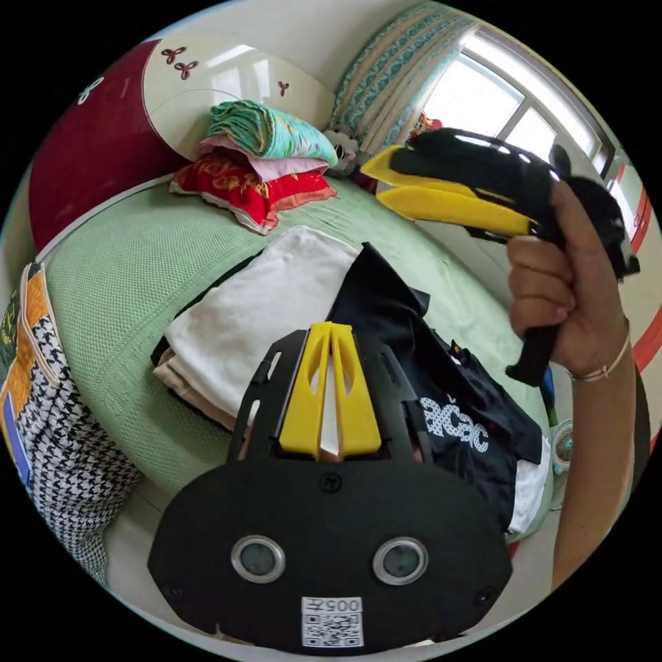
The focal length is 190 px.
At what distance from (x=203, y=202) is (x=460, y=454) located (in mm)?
921

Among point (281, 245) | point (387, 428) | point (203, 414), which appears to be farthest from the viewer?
point (281, 245)

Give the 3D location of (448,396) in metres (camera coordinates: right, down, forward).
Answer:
(0.263, 0.138, 0.386)

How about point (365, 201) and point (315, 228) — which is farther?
point (365, 201)

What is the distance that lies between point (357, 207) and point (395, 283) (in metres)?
0.785

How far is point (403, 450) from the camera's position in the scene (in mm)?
59

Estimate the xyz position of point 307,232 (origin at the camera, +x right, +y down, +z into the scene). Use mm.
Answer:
(-41, -166, 289)

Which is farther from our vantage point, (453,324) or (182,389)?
(453,324)

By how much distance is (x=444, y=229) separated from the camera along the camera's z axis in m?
1.169

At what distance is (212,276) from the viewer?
0.996 ft

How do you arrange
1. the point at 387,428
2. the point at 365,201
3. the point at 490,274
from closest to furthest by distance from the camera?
the point at 387,428 → the point at 365,201 → the point at 490,274

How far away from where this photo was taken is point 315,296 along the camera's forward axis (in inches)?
9.59

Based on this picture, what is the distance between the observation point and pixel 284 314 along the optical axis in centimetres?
21.6

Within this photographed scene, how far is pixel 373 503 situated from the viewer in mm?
41

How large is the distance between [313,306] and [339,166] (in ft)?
4.024

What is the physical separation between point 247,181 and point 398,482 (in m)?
0.646

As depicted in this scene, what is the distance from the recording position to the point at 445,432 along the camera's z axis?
1.097 feet

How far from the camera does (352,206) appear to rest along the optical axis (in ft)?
2.727

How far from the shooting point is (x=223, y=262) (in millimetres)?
330

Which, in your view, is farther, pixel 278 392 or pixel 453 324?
pixel 453 324

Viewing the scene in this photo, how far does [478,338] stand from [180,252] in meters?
0.959

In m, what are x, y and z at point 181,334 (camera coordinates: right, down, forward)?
(-0.165, -0.001, 0.173)

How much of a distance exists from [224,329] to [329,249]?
7.73 inches
